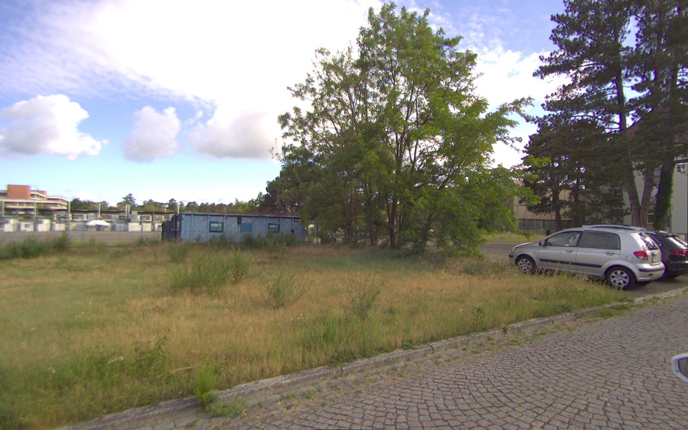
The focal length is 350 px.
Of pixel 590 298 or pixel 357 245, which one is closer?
pixel 590 298

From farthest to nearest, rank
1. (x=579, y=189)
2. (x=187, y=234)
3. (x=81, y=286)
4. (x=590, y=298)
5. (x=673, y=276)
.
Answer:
1. (x=579, y=189)
2. (x=187, y=234)
3. (x=673, y=276)
4. (x=81, y=286)
5. (x=590, y=298)

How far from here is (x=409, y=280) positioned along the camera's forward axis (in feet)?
29.9

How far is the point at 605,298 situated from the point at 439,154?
20.6ft

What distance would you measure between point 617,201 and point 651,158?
1331 inches

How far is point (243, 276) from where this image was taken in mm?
9635

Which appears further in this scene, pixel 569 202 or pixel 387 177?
pixel 569 202

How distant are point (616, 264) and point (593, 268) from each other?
53 cm

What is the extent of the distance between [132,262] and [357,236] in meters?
8.48

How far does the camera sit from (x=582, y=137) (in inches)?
1003

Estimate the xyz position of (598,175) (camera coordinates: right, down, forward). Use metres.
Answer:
(16.42, -2.66, 23.03)

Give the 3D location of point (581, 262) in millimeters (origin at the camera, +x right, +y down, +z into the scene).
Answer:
(6432, 1177, 9688)

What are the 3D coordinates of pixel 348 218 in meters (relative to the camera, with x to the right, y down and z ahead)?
(0.08, 0.06, 17.93)

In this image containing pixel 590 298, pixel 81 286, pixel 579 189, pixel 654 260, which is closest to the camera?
pixel 590 298

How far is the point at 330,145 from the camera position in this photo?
18329mm

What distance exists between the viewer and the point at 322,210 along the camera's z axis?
1802cm

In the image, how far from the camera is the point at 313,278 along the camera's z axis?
8818mm

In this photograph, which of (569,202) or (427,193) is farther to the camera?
(569,202)

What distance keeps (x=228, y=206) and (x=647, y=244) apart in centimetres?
1838

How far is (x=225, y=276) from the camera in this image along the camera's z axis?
8341 millimetres

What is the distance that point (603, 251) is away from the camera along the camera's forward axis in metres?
9.27

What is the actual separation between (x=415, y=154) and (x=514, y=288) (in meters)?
8.50

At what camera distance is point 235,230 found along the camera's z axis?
58.6ft
